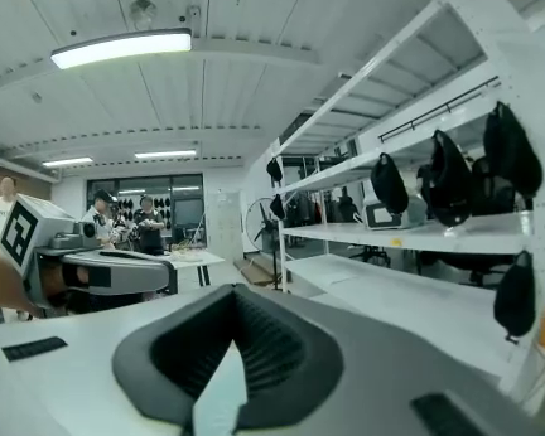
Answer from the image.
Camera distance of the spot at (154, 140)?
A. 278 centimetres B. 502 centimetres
A
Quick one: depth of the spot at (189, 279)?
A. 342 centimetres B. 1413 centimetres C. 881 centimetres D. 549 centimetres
A
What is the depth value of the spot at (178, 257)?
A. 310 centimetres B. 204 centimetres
B
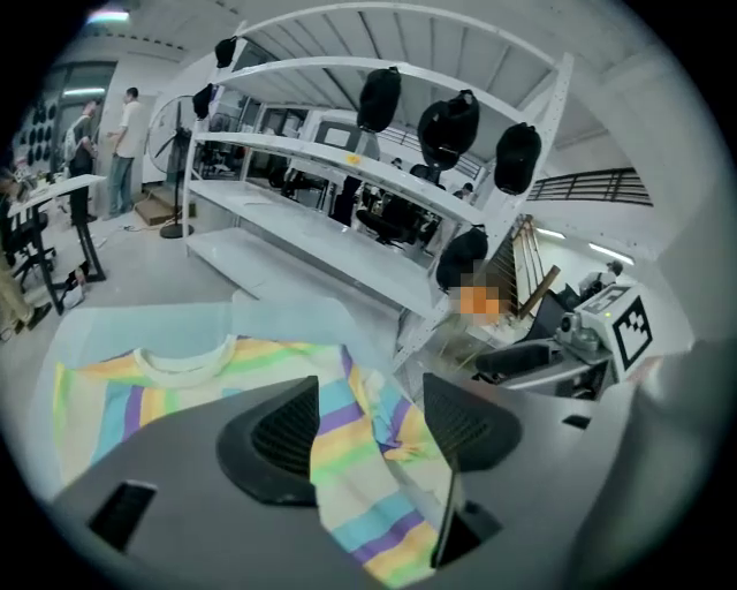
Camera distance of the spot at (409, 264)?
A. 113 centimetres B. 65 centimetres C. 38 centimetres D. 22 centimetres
A
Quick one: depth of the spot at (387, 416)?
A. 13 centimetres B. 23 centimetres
B
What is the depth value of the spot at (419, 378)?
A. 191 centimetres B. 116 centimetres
B
